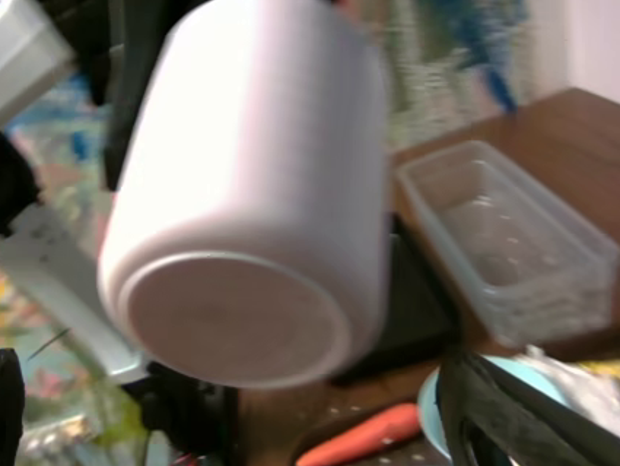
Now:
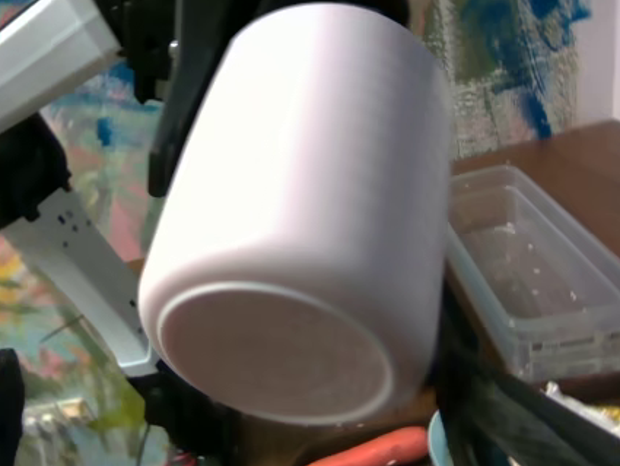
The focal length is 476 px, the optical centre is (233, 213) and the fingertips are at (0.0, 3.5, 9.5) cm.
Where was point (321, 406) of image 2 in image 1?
[285, 368]
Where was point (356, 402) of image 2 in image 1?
[314, 358]
